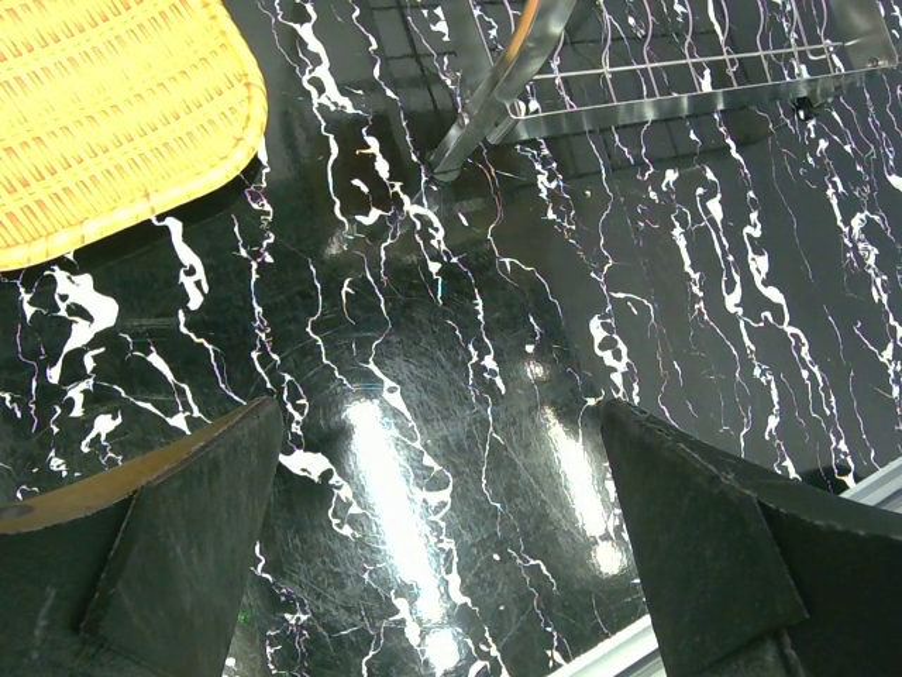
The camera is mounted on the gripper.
[INFO] remaining fingertip advance to the dish rack seen at (678, 66): 38.6 centimeters
[INFO] the woven plate seen at (133, 99) forward separation from the fingertips along the tool axis: 20.4 centimeters
[INFO] the dish rack seen at (678, 66) left-right relation to gripper: right
[INFO] sideways alignment to the woven plate seen at (133, 99): left by 17.0 centimeters
